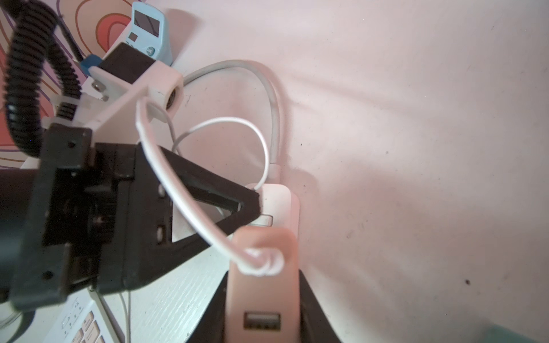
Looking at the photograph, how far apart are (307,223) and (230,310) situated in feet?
0.29

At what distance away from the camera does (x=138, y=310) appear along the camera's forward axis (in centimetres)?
17.5

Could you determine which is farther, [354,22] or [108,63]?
[354,22]

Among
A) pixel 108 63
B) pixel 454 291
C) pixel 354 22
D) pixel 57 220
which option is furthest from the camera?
pixel 354 22

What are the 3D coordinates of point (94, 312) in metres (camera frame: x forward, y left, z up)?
(0.188, 0.168, -0.130)

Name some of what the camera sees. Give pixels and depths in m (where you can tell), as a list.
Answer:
- charger block [260, 293]: 0.069 m
- thin white cable [190, 205]

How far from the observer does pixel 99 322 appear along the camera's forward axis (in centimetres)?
18.2

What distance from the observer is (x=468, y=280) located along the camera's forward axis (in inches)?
4.13

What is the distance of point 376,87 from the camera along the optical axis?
0.522 feet

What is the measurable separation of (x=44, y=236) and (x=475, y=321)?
201 millimetres

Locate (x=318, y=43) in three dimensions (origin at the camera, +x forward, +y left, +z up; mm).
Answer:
(197, -55, 122)

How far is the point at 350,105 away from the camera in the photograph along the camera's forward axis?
162 mm

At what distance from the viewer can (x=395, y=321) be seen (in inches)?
4.35

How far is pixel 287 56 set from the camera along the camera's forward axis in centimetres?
20.7

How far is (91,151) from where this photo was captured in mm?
95

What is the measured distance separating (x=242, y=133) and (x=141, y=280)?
0.457 ft

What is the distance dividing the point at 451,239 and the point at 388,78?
0.12 metres

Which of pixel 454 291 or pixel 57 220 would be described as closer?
pixel 57 220
